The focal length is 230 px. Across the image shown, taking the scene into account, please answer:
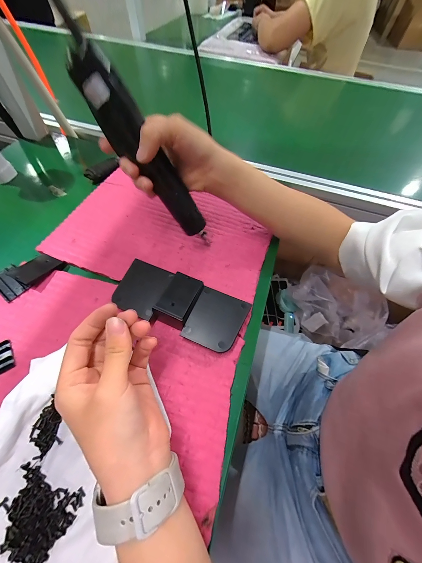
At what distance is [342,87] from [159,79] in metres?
0.765

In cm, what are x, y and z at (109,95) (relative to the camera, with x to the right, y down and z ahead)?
(-9.2, -16.8, 20.4)

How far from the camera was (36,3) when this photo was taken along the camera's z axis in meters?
1.248

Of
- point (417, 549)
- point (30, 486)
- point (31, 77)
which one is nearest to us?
point (417, 549)

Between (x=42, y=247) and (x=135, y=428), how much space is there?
0.308 metres

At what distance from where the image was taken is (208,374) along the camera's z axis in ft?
0.832

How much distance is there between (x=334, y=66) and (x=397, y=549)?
144.8cm

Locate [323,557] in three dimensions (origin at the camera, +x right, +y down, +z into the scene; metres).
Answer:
(0.157, 0.384, 0.314)

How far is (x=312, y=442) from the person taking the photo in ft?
1.086

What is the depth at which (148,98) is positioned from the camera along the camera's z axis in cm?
113.5

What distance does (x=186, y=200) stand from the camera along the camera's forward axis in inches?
11.27

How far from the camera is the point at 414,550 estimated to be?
6.30 inches

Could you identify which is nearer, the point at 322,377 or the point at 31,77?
the point at 322,377

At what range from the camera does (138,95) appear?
3.690 ft

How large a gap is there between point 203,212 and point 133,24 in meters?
1.040

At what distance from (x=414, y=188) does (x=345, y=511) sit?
4.489 feet

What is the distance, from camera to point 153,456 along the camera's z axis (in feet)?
0.526

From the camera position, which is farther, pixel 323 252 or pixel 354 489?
pixel 323 252

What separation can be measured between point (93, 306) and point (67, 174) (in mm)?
298

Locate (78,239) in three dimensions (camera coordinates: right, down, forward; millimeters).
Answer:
(-203, -65, 347)

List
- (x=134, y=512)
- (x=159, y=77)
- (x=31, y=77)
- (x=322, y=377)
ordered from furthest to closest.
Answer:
(x=159, y=77) → (x=31, y=77) → (x=322, y=377) → (x=134, y=512)

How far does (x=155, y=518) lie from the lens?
0.463ft

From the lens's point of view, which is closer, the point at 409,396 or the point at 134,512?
the point at 134,512
